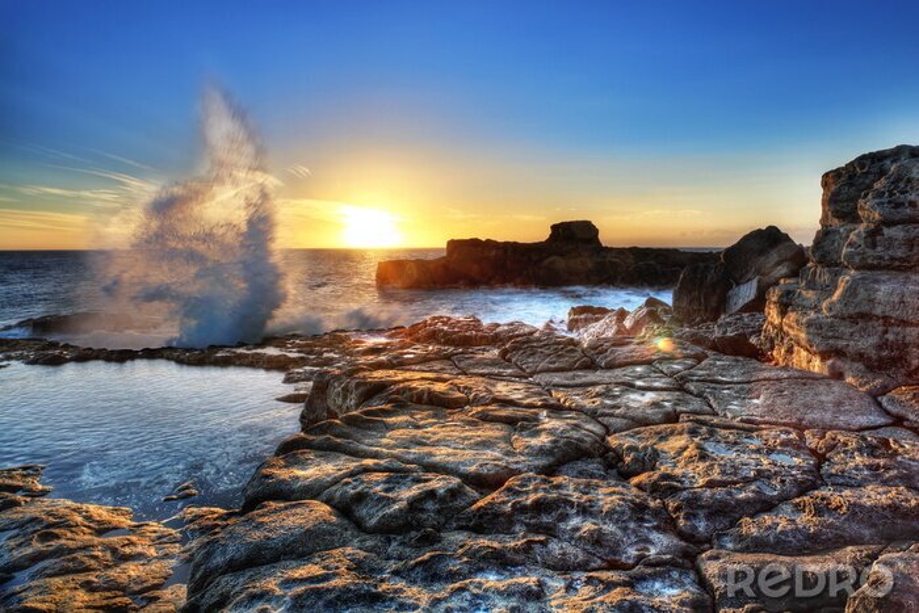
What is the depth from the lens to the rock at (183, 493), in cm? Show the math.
Edges: (162, 499), (198, 490)
True span parallel to the image plane ≈ 39.8 cm
Apparent span = √((198 - 162)² + (499 - 490)²) = 37 px
Focal length ≈ 470 px
Depth = focal length · true span / apparent span = 470 · 39.8 / 37 = 505.6 cm
